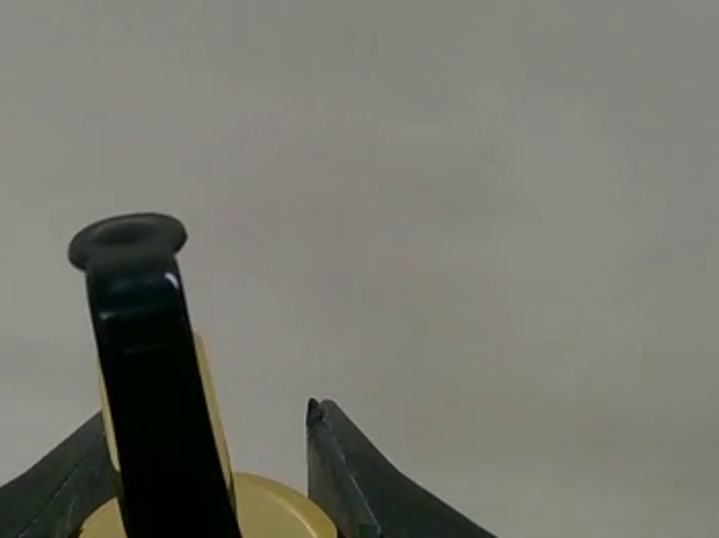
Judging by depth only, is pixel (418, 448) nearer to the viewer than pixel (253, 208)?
No
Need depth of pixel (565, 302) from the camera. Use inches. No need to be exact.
20
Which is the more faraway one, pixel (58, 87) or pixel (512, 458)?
pixel (512, 458)
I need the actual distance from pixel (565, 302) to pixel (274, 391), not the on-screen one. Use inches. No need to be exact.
8
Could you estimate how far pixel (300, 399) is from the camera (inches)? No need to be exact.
22
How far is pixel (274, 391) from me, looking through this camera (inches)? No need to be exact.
22
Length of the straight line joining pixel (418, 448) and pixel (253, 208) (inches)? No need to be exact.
8
